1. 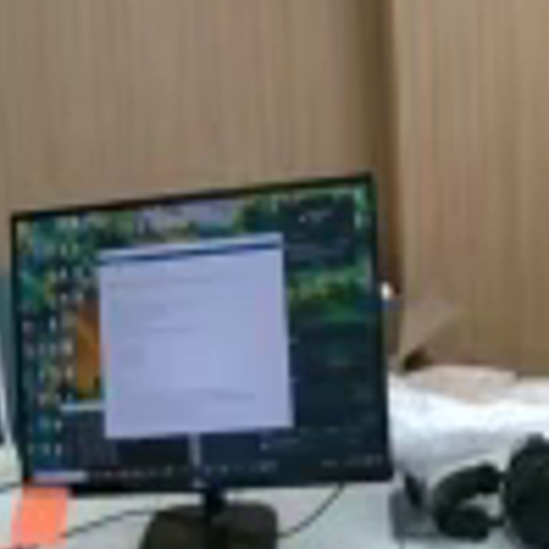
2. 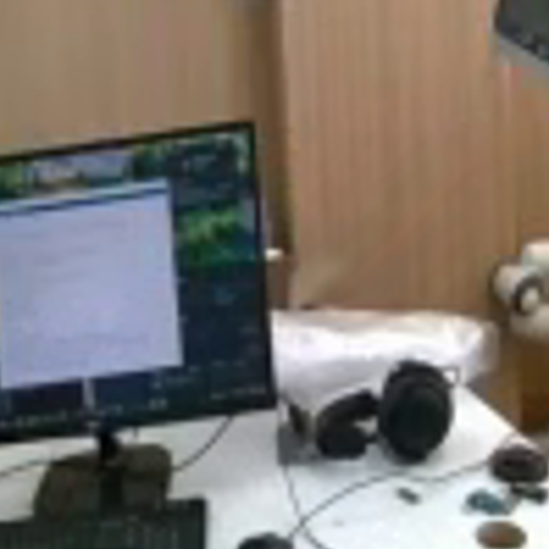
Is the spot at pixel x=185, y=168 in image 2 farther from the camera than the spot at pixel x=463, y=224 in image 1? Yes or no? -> no
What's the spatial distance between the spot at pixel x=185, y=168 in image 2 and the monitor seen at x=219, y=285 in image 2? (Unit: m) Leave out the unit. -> 0.14
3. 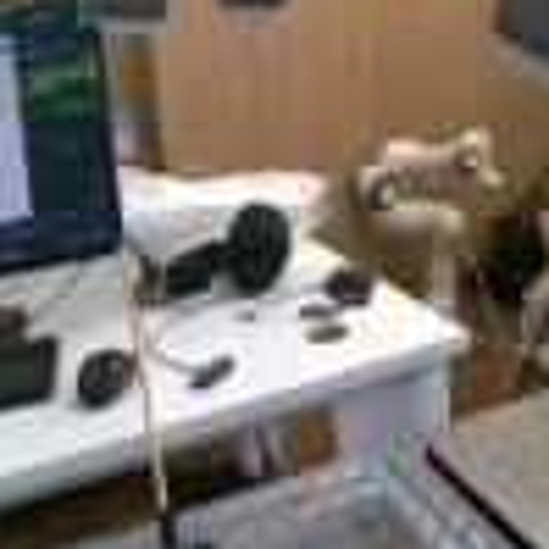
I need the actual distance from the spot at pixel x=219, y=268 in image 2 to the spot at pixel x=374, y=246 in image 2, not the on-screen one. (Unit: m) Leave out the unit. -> 1.61
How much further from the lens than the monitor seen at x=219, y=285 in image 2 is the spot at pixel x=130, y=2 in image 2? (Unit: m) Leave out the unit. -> 1.43
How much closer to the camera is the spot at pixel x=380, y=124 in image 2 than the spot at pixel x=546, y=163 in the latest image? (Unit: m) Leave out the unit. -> 0.66
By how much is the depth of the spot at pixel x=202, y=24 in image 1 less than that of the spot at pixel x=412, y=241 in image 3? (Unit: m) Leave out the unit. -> 0.44
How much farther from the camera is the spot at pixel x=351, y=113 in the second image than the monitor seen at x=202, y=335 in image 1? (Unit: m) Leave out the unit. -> 1.50
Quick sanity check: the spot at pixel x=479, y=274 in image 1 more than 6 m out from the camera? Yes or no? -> no
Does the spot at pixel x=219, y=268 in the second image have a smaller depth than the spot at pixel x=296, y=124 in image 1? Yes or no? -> yes
